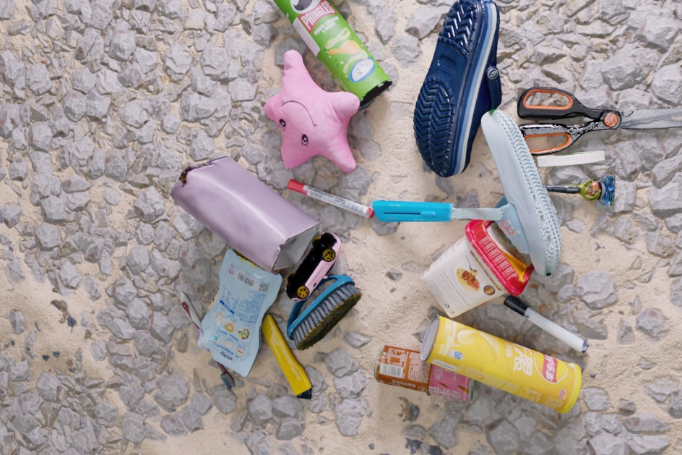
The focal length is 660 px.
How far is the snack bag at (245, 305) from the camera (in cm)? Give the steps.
Edges: (254, 265), (220, 363)
True size across the line of sight ≈ 16.7 cm
Apparent size = √((254 - 220)² + (363 - 265)²) = 104 px
Depth = focal length × true size / apparent size = 660 × 16.7 / 104 = 106.0 cm
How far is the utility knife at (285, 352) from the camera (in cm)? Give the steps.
Edges: (264, 316), (309, 399)
True size across the line of sight ≈ 15.3 cm
Apparent size = √((309 - 264)² + (399 - 316)²) = 94 px
Depth = focal length × true size / apparent size = 660 × 15.3 / 94 = 107.4 cm
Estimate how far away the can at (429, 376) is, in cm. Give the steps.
Edges: (375, 362), (472, 383)
True size across the line of sight ≈ 14.9 cm
Apparent size = √((472 - 375)² + (383 - 362)²) = 99 px
Depth = focal length × true size / apparent size = 660 × 14.9 / 99 = 99.3 cm
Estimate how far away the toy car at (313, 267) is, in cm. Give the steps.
Edges: (336, 234), (290, 299)
True size across the line of sight ≈ 12.4 cm
Apparent size = √((336 - 290)² + (299 - 234)²) = 80 px
Depth = focal length × true size / apparent size = 660 × 12.4 / 80 = 102.3 cm
